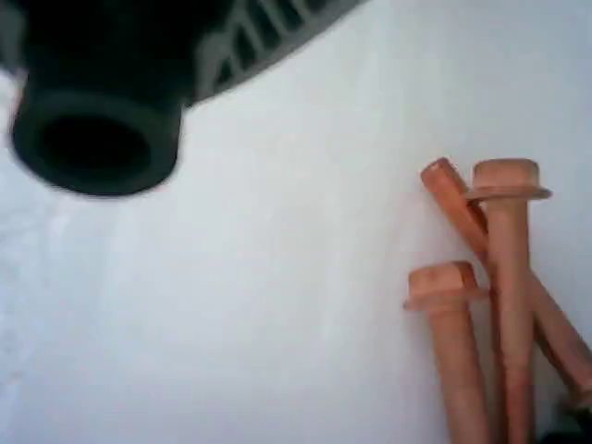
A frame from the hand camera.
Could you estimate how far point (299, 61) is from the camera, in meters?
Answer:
Roughly 0.210 meters
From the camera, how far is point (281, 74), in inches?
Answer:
Roughly 8.3 inches
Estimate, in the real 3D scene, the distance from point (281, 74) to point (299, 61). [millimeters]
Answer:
Roughly 11 millimeters
